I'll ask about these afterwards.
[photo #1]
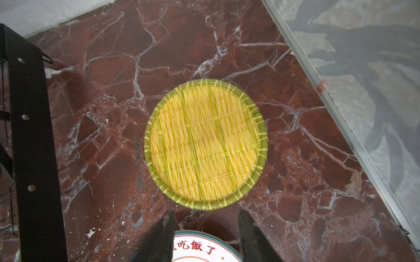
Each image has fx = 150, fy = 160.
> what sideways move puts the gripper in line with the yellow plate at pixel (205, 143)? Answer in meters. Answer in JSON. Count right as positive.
{"right_m": -0.001}
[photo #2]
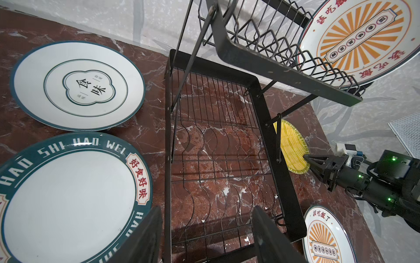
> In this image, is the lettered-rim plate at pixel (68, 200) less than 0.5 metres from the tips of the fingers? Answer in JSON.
{"result": true}
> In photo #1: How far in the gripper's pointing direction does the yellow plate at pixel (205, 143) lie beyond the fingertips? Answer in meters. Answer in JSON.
{"result_m": 0.138}
